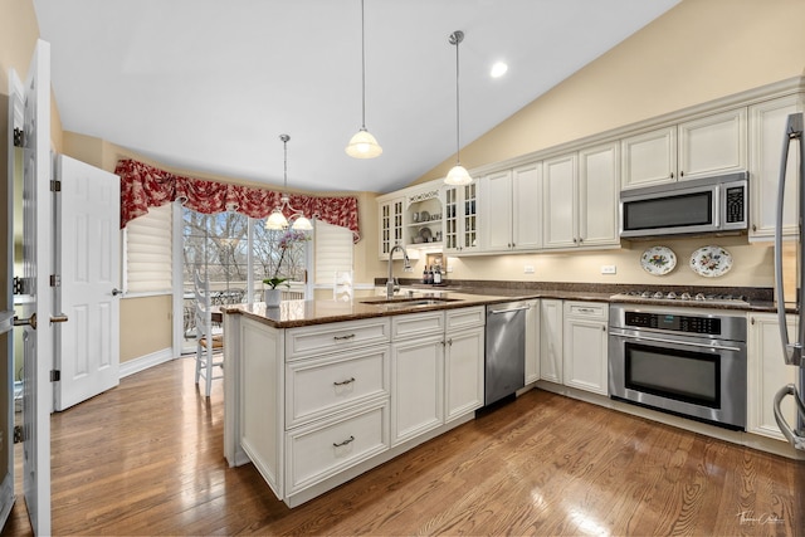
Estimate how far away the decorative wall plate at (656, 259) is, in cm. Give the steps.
Endpoints: (639, 260), (677, 260)
Physical size ≈ 32.5 cm
Size in pixels = 677 − 639 = 38 px
Focal length ≈ 360 px
Depth = focal length × physical size ÷ size in pixels = 360 × 32.5 ÷ 38 = 307.9 cm
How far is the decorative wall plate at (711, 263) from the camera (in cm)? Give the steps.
Endpoints: (689, 261), (732, 261)
Physical size ≈ 34.2 cm
Size in pixels = 732 − 689 = 43 px
Depth = focal length × physical size ÷ size in pixels = 360 × 34.2 ÷ 43 = 286.3 cm
